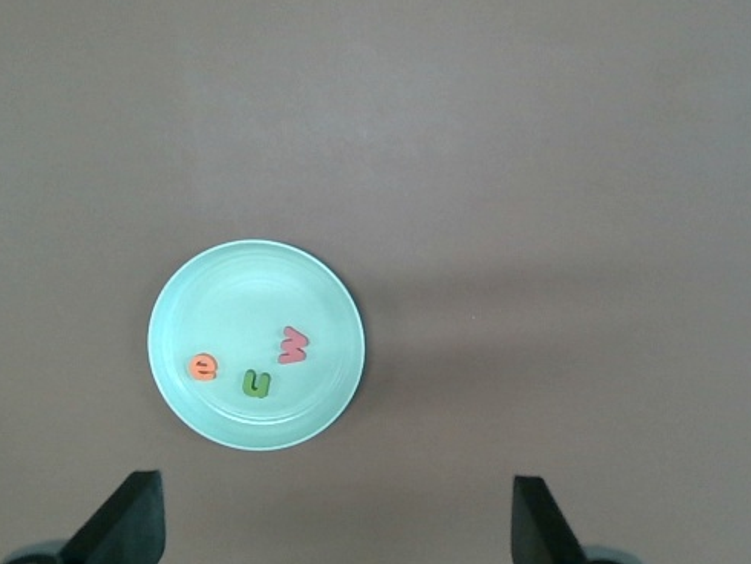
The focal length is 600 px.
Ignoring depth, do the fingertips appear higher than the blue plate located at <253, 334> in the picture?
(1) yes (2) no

2

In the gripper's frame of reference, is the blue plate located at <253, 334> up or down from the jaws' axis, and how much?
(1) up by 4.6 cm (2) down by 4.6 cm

2

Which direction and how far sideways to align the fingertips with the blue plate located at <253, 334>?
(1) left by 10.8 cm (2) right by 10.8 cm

1

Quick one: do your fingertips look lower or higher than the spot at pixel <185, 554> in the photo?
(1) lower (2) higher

2

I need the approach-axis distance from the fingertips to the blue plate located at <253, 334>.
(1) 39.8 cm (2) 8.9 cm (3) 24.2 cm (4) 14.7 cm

1

